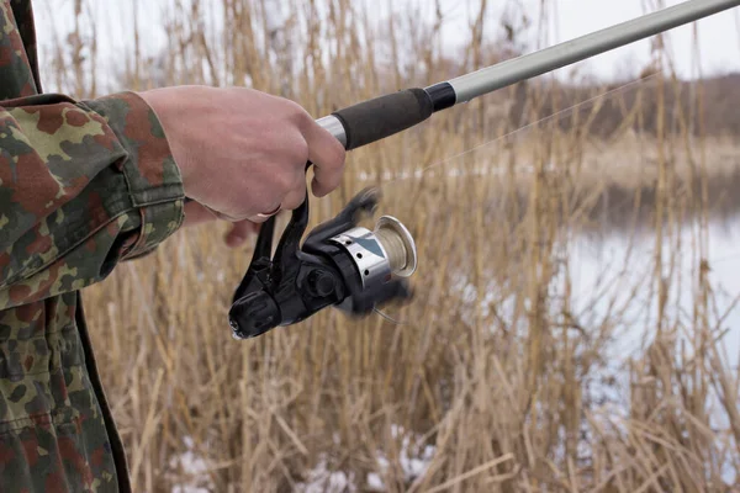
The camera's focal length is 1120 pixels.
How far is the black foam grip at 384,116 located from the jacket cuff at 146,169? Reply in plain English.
A straight line from the black foam grip at 384,116 to the jacket cuff at 146,169 would be 201 millimetres long.
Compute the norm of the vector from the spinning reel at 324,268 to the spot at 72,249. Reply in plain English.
The Euclidean distance from the spinning reel at 324,268 to the spot at 72,249 measures 185 millimetres.
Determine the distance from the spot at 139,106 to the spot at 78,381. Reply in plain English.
The distance separating the spot at 139,106 and the spot at 78,381 is roughly 190 millimetres.
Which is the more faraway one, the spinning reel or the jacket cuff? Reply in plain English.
Between the spinning reel and the jacket cuff, the object deeper in the scene is the spinning reel.
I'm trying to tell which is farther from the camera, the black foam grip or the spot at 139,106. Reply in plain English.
Out of the black foam grip and the spot at 139,106, the one further from the camera is the black foam grip.
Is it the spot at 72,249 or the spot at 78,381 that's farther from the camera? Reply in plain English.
Of the spot at 72,249 and the spot at 78,381, the one sitting further away is the spot at 78,381.
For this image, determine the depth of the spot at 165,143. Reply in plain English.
Judging by eye, the spot at 165,143 is 606 millimetres from the camera.
